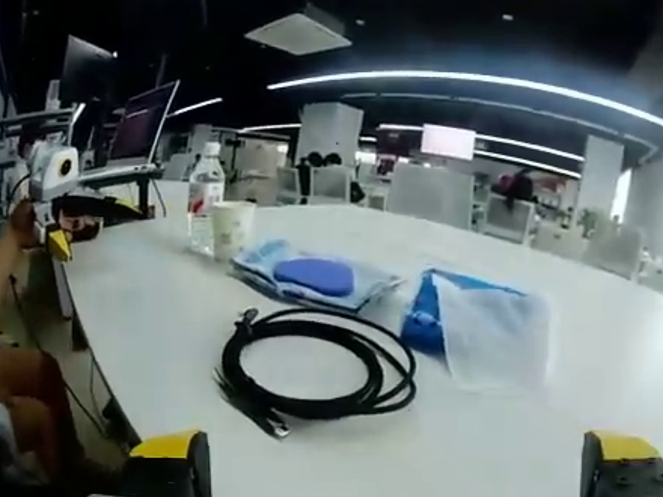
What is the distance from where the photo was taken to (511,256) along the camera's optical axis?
30.00 inches

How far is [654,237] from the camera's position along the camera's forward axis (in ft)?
9.238

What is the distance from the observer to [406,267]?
1.743 feet

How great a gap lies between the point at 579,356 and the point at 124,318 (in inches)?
19.40

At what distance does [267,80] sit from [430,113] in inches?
111.66

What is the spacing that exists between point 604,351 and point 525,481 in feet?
0.894

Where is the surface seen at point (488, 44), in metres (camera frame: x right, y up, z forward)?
(1.596, 2.404, 2.750)

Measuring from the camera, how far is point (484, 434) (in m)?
0.164

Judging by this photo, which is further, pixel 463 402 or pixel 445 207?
pixel 445 207

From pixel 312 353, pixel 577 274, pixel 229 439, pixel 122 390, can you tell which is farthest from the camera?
pixel 577 274

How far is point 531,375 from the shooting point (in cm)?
20.7

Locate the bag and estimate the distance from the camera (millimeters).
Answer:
(481,327), 255 millimeters

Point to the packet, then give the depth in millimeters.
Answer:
(315,274), 396 millimeters

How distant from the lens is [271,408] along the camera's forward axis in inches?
7.09

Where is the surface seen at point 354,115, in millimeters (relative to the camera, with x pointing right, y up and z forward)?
(324, 2331, 5223)

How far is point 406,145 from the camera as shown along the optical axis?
3786mm

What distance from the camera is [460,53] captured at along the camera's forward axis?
3.174 m

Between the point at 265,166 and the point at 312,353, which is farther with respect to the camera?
the point at 265,166

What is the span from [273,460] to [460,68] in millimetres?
4595

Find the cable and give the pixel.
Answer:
[315, 365]
